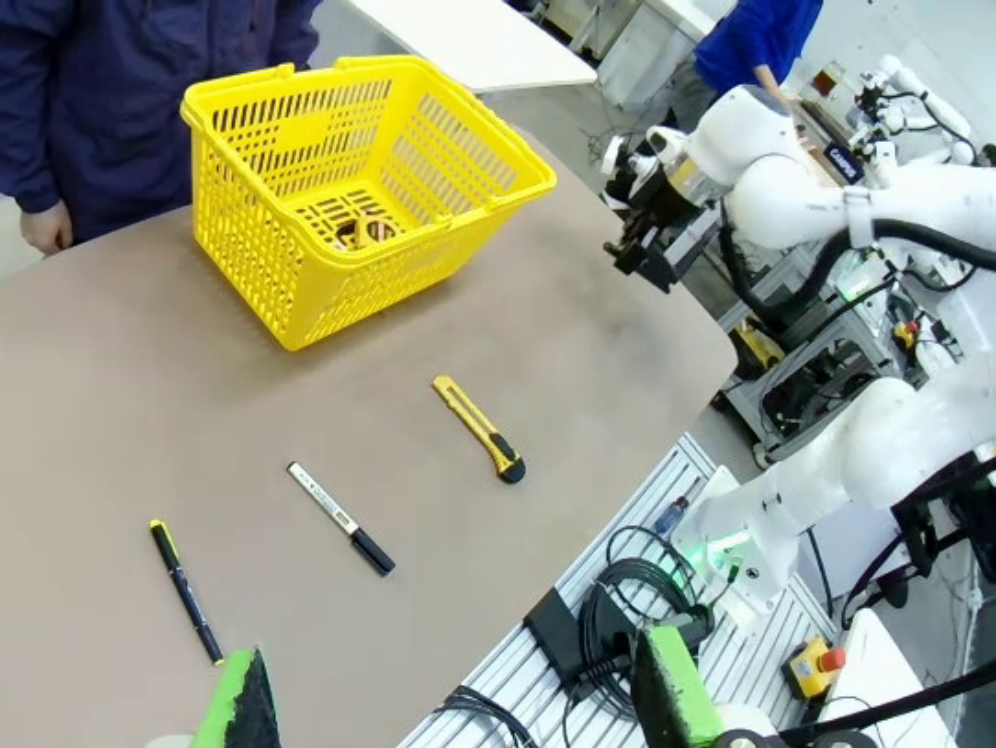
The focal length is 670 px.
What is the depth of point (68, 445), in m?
0.544
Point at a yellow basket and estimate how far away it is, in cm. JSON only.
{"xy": [377, 146], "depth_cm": 81.2}
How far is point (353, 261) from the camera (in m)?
0.522
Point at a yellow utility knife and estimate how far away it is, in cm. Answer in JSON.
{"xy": [511, 467], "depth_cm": 71.3}
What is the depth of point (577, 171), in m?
3.185
